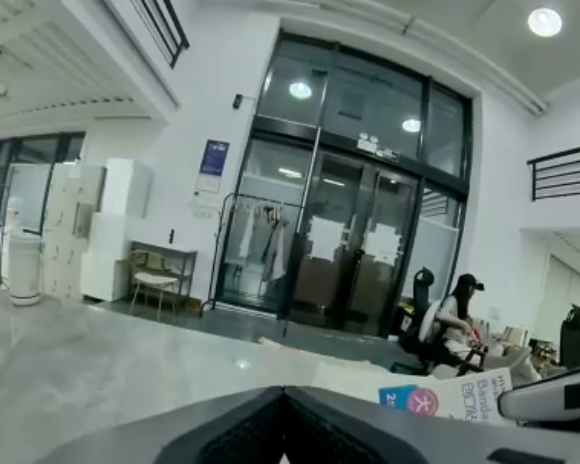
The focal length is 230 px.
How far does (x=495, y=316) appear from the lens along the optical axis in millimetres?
2528

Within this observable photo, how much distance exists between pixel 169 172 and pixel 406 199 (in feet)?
10.273

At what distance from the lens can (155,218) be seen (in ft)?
8.476

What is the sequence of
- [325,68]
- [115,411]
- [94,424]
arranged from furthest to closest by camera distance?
[325,68] → [115,411] → [94,424]

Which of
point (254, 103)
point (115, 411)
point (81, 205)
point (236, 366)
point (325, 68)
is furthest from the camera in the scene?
point (325, 68)

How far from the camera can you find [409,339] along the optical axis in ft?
6.063

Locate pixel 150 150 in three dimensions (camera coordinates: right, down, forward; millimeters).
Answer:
(-1706, -1069, 2627)

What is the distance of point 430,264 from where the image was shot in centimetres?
312.8

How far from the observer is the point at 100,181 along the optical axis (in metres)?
2.191

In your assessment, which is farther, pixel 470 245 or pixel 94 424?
pixel 470 245

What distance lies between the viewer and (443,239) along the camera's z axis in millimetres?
3169

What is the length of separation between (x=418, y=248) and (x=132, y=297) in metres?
3.816

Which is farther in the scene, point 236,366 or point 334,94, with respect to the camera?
point 334,94

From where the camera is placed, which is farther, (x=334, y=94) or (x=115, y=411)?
(x=334, y=94)

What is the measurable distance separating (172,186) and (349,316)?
2847 millimetres

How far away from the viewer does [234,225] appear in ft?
9.573

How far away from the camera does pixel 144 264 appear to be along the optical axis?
248.0cm

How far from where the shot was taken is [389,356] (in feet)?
7.650

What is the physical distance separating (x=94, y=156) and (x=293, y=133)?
2.682 m

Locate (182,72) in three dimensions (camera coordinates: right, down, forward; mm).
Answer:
(-1375, -2178, 2719)

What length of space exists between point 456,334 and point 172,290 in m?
2.869

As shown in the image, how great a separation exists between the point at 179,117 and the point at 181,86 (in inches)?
18.39

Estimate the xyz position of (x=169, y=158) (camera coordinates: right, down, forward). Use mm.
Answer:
(-1450, -938, 2641)
